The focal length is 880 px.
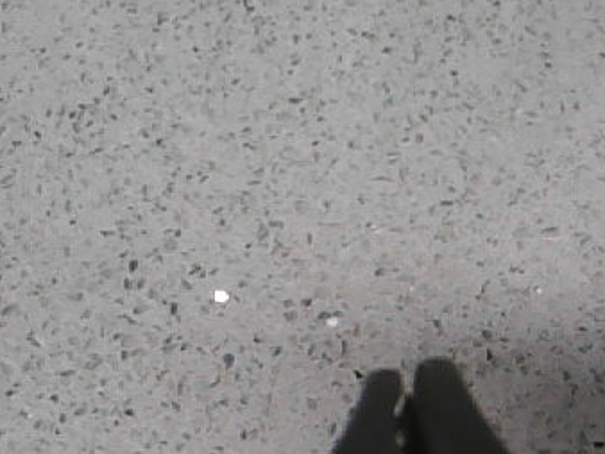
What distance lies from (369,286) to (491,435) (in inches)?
4.98

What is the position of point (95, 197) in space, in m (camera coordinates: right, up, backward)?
(-0.051, 0.007, -0.226)

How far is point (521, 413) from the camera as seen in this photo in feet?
0.683

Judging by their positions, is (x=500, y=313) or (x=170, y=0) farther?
(x=170, y=0)

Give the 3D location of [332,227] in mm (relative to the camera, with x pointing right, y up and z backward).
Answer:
(7, 0, -224)

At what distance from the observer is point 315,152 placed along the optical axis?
0.231 metres

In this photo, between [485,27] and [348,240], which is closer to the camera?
[348,240]

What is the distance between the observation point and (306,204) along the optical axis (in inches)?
8.89

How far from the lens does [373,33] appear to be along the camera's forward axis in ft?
0.799

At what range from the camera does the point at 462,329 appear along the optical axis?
21.5 cm

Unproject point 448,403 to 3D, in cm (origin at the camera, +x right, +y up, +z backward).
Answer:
(1.7, -2.0, -10.0)

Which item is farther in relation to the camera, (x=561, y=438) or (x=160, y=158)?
(x=160, y=158)

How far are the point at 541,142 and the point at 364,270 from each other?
0.061m

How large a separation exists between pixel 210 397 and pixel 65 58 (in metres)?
0.098

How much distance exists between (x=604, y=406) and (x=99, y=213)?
0.132 meters

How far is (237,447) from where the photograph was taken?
0.675ft

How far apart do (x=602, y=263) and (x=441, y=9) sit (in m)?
0.085

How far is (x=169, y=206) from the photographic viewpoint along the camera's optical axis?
22.5cm

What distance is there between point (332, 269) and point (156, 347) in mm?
45

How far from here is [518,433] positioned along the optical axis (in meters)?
0.207

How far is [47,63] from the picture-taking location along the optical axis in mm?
239
